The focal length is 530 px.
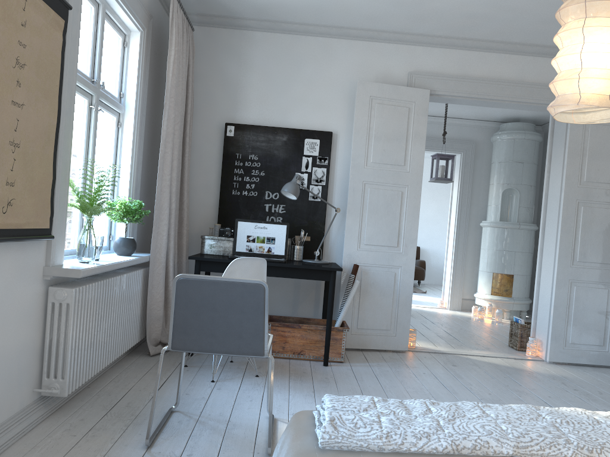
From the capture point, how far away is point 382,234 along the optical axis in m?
4.63

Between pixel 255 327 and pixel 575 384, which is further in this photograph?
pixel 575 384

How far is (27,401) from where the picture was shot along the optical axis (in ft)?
8.28

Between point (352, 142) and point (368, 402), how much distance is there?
3.41 meters

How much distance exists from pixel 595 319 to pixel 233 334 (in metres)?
3.76

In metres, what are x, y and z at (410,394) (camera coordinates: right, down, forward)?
(0.70, 1.03, 3.49)

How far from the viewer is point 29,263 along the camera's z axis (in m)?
2.43

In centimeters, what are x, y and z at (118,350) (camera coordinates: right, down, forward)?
(-120, 73, 340)

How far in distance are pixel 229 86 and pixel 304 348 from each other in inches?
93.8

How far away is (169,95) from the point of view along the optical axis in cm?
381

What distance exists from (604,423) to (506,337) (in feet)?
16.1

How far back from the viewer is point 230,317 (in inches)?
93.5

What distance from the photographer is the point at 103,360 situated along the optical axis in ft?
10.3

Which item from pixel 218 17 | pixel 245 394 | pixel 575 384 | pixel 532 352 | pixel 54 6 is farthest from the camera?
pixel 532 352

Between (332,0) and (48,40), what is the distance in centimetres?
241

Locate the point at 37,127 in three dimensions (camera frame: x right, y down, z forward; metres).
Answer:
(-1.18, -0.49, 2.32)

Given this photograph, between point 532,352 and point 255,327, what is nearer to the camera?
point 255,327

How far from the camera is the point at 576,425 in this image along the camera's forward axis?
1.30 m

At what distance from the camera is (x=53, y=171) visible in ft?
8.28

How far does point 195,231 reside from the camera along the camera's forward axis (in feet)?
15.5

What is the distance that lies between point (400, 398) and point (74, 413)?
1916 mm

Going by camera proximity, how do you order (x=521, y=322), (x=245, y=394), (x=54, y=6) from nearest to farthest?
(x=54, y=6) → (x=245, y=394) → (x=521, y=322)

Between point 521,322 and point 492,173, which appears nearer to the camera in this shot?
point 521,322
